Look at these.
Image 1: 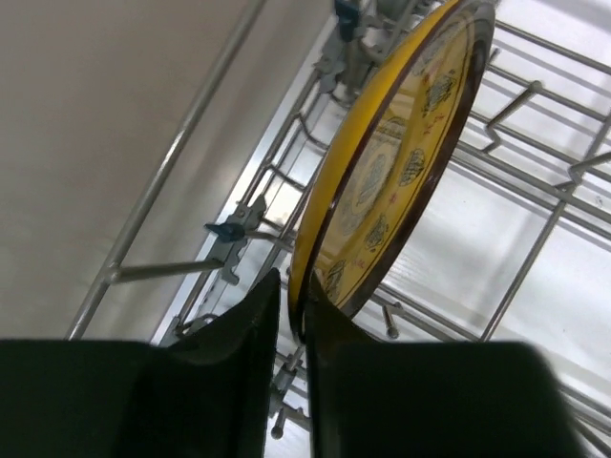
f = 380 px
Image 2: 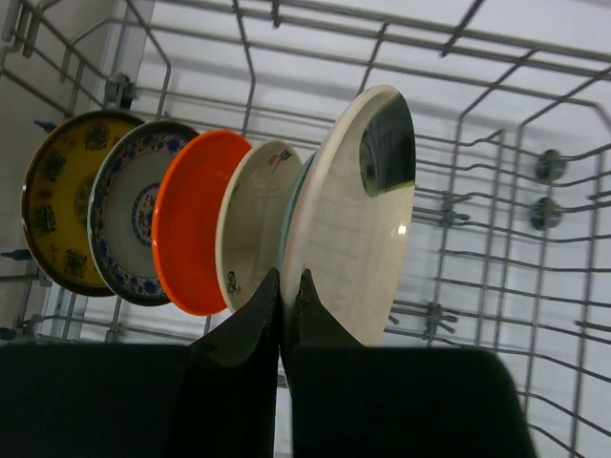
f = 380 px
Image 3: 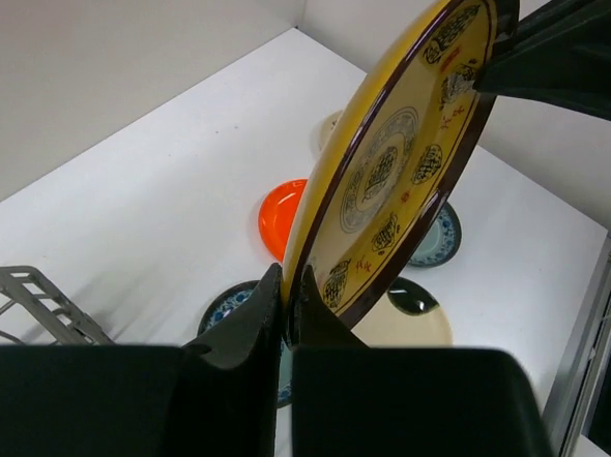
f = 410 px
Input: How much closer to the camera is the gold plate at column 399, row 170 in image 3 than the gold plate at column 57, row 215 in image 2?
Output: 7.8 centimetres
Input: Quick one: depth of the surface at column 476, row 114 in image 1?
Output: about 23.3 centimetres
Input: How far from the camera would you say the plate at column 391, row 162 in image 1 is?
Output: about 17.1 centimetres
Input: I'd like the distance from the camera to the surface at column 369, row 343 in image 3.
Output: about 50.5 centimetres
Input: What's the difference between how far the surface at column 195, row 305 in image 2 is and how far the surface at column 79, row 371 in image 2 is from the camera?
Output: about 24.9 centimetres
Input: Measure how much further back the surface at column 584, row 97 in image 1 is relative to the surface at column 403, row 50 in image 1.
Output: about 13.3 centimetres
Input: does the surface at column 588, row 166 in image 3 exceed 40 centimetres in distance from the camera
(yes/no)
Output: yes
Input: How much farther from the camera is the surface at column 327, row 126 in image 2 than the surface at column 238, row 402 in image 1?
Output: 34.4 centimetres
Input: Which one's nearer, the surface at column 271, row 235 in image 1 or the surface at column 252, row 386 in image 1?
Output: the surface at column 252, row 386 in image 1
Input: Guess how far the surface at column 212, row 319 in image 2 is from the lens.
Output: about 37.0 centimetres
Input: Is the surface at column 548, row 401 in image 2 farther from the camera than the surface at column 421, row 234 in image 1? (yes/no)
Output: yes
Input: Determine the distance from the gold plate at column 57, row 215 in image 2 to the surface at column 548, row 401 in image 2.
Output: about 49.3 centimetres
